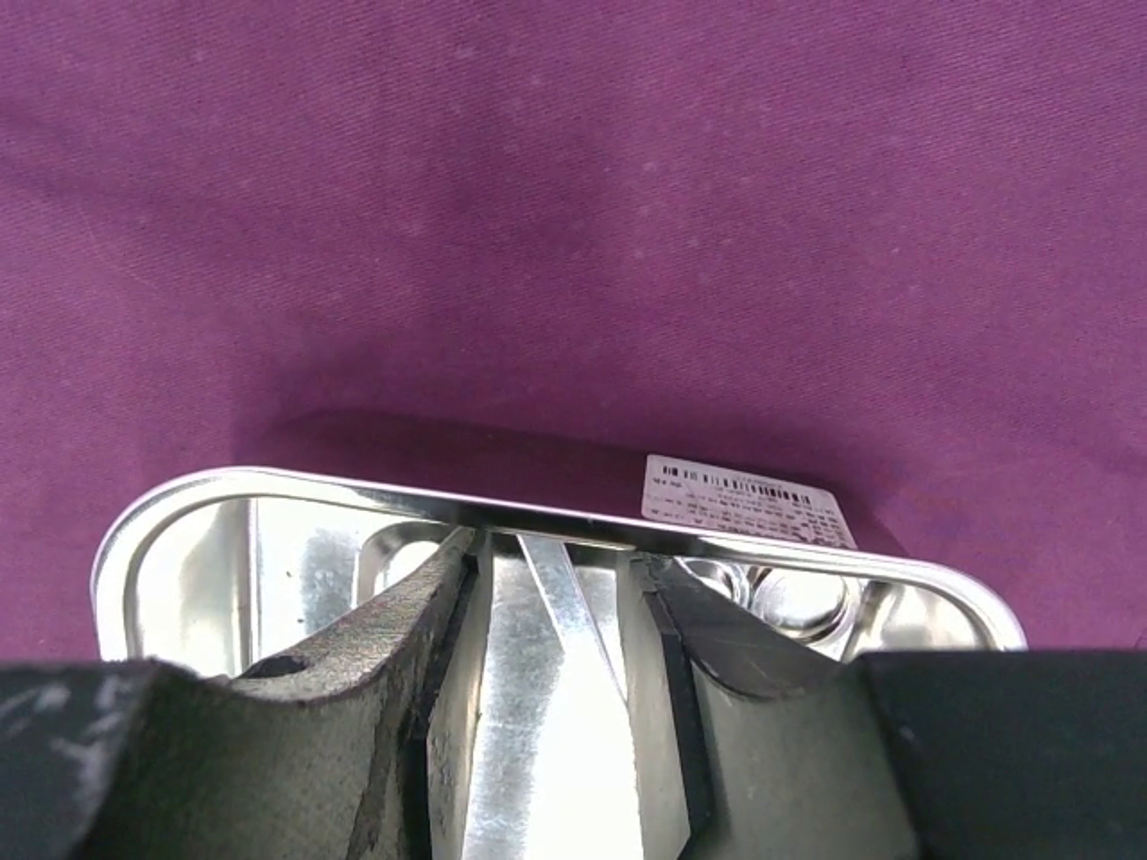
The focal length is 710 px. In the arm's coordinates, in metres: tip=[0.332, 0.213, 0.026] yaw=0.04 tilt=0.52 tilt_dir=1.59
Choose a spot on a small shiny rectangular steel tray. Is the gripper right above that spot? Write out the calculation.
Small shiny rectangular steel tray: at (228, 565)
Going straight down, the gripper lands at: (555, 515)
Gap right in the image ≈ -0.068 m
Gap up in the image ≈ -0.007 m
Image right, in the arm's axes = (cos(yaw), sin(yaw)) = (cos(0.04), sin(0.04)) = (0.999, 0.040)
Image up, in the arm's axes = (-sin(yaw), cos(yaw)) = (-0.040, 0.999)
Move = gap right · image right + gap up · image up = -0.068 · (0.999, 0.040) + (-0.007) · (-0.040, 0.999) = (-0.068, -0.010) m
Goal = tip + move = (0.332, 0.213) + (-0.068, -0.010) = (0.264, 0.203) m
Length of the move = √((-0.068)² + (-0.010)²) = 0.069 m
Lined up (within 0.02 m)? 0.069 ≥ 0.02, so no
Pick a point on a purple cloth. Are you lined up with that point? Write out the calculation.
Purple cloth: at (827, 240)
Going straight down, the gripper lands at: (555, 515)
Gap right in the image ≈ 0.051 m
Gap up in the image ≈ 0.060 m
Image right, in the arm's axes = (cos(yaw), sin(yaw)) = (cos(0.04), sin(0.04)) = (0.999, 0.040)
Image up, in the arm's axes = (-sin(yaw), cos(yaw)) = (-0.040, 0.999)
Move = gap right · image right + gap up · image up = 0.051 · (0.999, 0.040) + 0.060 · (-0.040, 0.999) = (0.049, 0.062) m
Goal = tip + move = (0.332, 0.213) + (0.049, 0.062) = (0.381, 0.275) m
Length of the move = √(0.049² + 0.062²) = 0.079 m
Lined up (within 0.02 m)? 0.079 ≥ 0.02, so no
